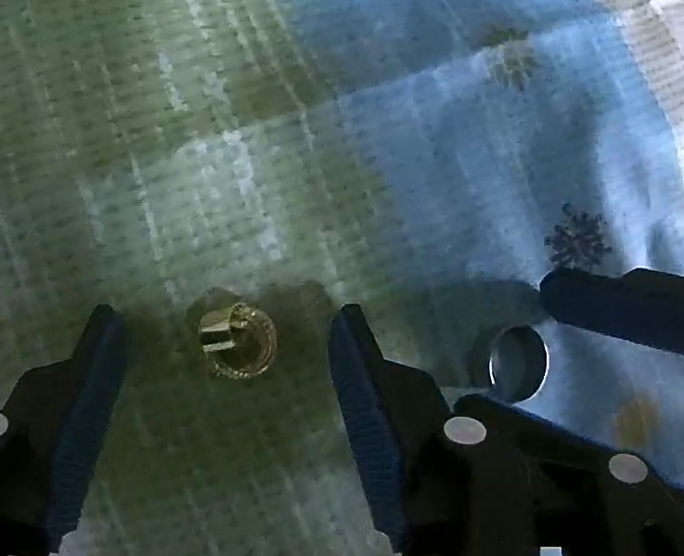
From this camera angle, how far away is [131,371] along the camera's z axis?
117 mm

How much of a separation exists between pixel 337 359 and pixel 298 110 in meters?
0.06

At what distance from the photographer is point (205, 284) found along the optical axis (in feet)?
0.41

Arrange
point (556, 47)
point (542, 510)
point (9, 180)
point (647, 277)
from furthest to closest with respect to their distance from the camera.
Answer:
point (556, 47) → point (647, 277) → point (9, 180) → point (542, 510)

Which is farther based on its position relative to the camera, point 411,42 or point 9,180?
point 411,42

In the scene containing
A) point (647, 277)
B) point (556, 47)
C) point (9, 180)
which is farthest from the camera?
point (556, 47)

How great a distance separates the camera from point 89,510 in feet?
0.36

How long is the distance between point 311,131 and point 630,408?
0.418 feet

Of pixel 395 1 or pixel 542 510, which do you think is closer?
pixel 542 510

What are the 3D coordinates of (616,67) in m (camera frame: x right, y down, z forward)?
(0.098, -0.067, 0.172)

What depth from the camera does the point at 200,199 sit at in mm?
125

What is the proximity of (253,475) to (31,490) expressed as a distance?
6.2cm

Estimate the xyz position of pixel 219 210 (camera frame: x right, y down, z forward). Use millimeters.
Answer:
(-28, -15, 126)

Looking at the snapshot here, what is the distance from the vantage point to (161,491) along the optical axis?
4.57 inches

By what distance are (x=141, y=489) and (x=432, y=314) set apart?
79 mm

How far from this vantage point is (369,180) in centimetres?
13.8

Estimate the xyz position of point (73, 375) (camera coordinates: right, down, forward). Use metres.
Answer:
(-0.045, 0.018, 0.089)

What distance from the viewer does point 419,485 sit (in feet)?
0.26

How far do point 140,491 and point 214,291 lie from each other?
0.05 meters

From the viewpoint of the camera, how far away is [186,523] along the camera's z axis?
117 millimetres

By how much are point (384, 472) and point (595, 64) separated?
150 mm

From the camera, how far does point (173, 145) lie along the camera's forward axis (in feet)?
0.41

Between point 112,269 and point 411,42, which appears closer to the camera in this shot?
point 112,269
